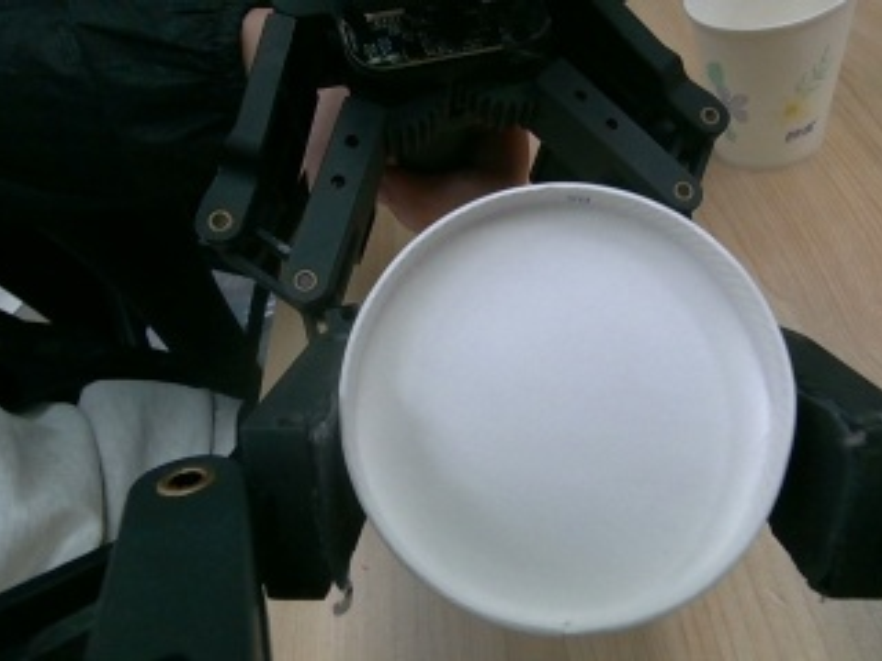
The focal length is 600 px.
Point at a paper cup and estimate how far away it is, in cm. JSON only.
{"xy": [569, 381], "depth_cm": 7.9}
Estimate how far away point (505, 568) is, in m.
0.07
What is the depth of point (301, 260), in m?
0.13
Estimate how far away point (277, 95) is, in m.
0.13
